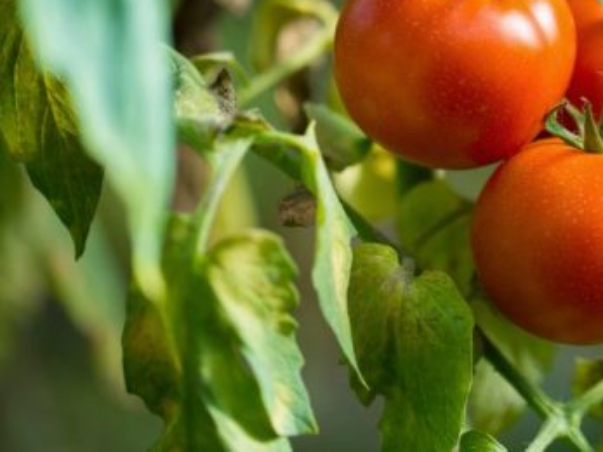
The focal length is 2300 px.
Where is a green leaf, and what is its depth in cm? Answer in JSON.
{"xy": [329, 247], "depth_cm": 55.3}
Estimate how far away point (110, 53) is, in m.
0.48
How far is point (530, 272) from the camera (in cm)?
61.3
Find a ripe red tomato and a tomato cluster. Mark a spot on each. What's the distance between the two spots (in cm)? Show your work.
Ripe red tomato: pixel (450, 59), depth ~ 60.6 cm
Tomato cluster: pixel (556, 190), depth ~ 61.2 cm
Offset in the image plane ~ 4.5 cm
Depth offset = 61.2 - 60.6 = 0.6 cm
Total distance = sqrt(offset in the image plane**2 + depth offset**2) = sqrt(4.5**2 + 0.6**2) = 4.5 cm
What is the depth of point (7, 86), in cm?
58.9
